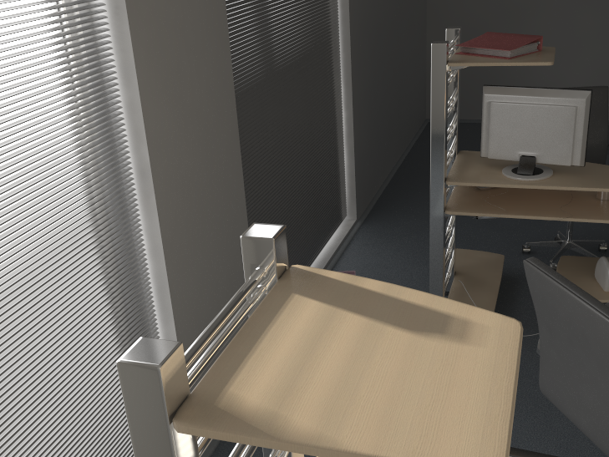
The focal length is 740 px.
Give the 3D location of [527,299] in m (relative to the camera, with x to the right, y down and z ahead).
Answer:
(1.32, 0.42, 4.39)

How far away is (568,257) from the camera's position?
4232 millimetres

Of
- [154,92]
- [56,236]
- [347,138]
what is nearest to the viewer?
[56,236]

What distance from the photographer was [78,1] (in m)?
2.32

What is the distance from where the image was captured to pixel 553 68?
25.3ft

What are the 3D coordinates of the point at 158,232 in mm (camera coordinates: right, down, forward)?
(-546, 16, 2758)

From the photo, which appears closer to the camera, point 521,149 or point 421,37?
point 521,149

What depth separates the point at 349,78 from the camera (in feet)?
17.1

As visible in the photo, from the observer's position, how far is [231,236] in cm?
339

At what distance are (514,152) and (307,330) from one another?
9.03 ft

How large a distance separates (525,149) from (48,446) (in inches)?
103

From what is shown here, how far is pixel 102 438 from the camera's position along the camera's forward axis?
8.41 feet

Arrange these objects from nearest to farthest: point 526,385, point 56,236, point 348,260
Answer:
1. point 56,236
2. point 526,385
3. point 348,260

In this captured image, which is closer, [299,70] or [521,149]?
[521,149]

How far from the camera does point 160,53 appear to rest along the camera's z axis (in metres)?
2.68

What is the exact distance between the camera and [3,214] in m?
2.04

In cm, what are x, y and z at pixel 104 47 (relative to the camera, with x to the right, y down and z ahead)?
(-67, -60, 248)

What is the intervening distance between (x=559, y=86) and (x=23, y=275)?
6.79 m

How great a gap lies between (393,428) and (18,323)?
1449mm

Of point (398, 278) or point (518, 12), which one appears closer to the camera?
point (398, 278)

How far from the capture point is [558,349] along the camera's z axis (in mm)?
2520

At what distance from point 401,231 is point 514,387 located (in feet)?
14.4

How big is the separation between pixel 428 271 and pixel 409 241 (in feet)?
1.66
